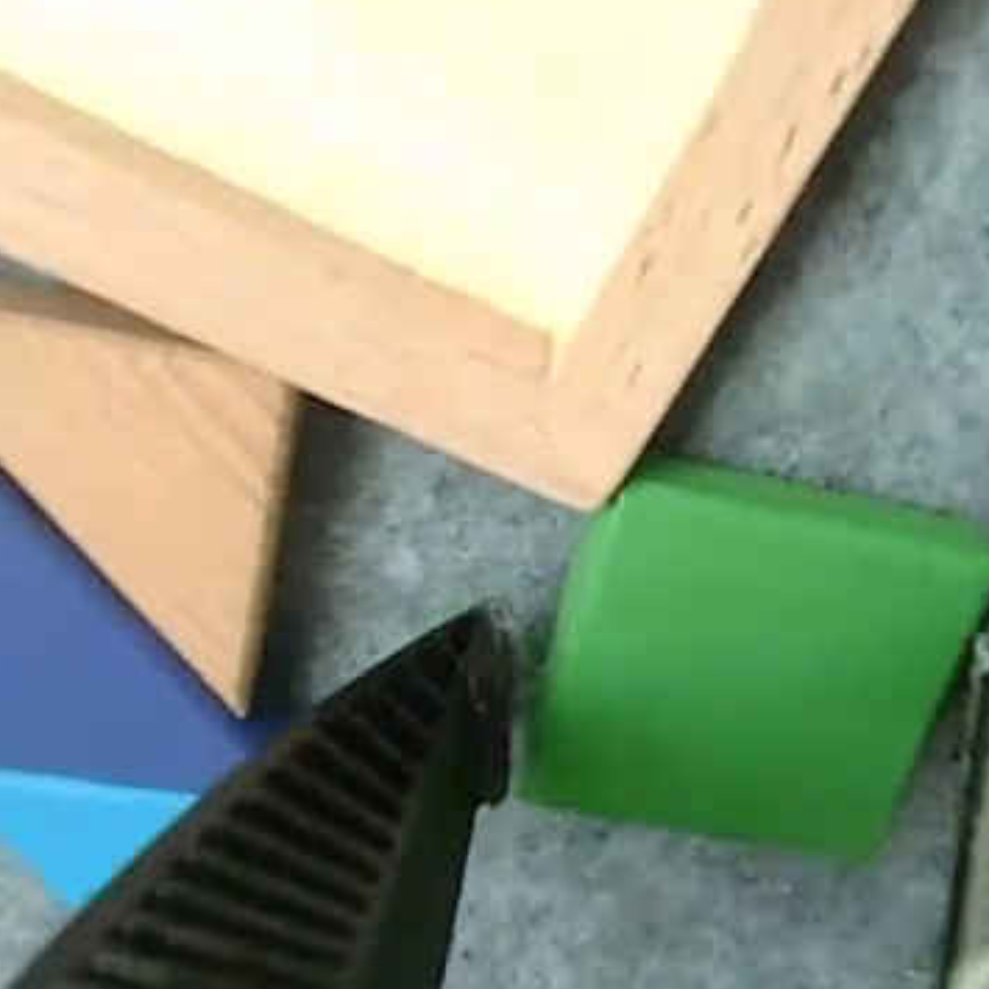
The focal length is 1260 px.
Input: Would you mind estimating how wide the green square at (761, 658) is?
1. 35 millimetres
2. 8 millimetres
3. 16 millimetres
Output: 1.
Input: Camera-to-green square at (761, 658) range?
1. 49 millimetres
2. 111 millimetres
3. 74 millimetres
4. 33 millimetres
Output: 2.
